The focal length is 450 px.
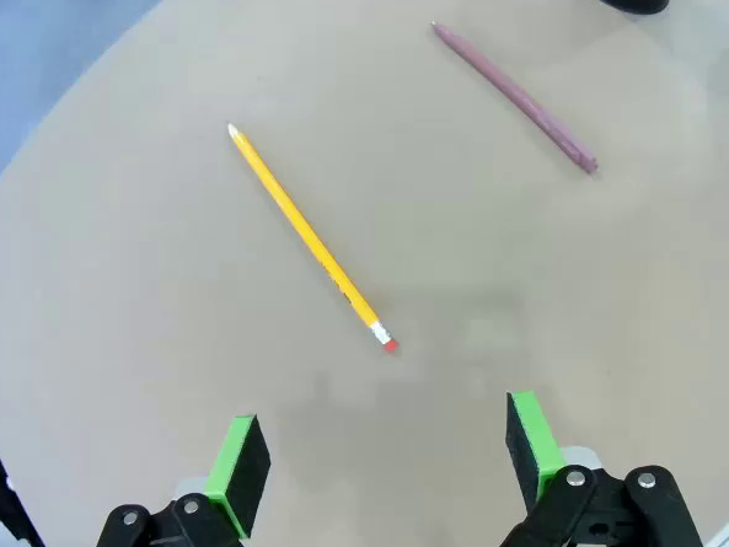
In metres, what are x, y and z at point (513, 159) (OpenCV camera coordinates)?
(0.088, -0.068, 0.249)

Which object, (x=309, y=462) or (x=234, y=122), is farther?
(x=234, y=122)

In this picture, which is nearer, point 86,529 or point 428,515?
point 428,515

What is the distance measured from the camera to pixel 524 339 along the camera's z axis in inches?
9.23

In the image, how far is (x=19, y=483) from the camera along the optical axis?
294 millimetres

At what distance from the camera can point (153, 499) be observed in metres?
0.264

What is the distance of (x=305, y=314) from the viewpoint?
0.260 meters

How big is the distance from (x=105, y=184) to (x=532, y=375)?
1.088ft

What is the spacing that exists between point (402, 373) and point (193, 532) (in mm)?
174

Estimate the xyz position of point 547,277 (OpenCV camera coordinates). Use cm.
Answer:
(10.3, 0.2, 23.6)

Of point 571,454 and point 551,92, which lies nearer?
point 571,454

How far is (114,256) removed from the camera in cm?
29.4

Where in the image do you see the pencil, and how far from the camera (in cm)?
(307,237), 26.0 cm

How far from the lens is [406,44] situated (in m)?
0.272

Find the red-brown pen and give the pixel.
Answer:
(516,98)

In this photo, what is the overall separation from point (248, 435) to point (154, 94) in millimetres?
294

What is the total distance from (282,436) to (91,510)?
0.634ft

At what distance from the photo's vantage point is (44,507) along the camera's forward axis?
0.932ft

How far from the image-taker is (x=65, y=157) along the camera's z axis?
0.321m
